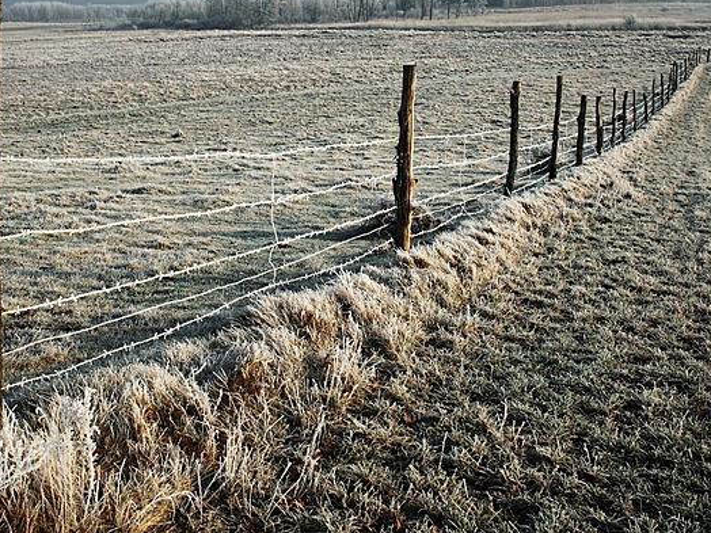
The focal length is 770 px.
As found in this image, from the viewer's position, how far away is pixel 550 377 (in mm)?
5281

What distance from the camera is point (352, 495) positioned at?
12.2 feet

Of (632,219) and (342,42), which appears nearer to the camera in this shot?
(632,219)

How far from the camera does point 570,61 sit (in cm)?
4573

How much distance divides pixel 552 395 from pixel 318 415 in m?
1.54

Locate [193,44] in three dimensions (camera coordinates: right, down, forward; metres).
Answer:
(-13.84, -19.01, 63.49)

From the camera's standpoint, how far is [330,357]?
505 centimetres

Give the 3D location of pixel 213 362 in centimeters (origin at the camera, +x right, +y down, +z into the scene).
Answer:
(-88, 59, 474)

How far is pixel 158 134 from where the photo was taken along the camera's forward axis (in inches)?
825

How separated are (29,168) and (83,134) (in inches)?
253

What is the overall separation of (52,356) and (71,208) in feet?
19.9

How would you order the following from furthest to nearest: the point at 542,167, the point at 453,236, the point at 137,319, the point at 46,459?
the point at 542,167 > the point at 453,236 > the point at 137,319 > the point at 46,459

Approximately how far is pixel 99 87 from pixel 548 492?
31499 mm

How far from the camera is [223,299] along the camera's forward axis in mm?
6955

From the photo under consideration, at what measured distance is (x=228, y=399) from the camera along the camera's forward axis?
438 centimetres

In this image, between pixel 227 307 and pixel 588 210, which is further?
pixel 588 210

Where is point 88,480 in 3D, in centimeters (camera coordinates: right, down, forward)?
(-116, 93, 330)

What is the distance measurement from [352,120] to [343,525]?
20.6 meters

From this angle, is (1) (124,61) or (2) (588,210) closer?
(2) (588,210)

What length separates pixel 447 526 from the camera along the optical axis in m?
3.56

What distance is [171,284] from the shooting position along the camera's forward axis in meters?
7.44

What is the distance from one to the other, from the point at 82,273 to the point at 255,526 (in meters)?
4.92

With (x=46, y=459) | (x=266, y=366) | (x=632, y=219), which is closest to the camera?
(x=46, y=459)
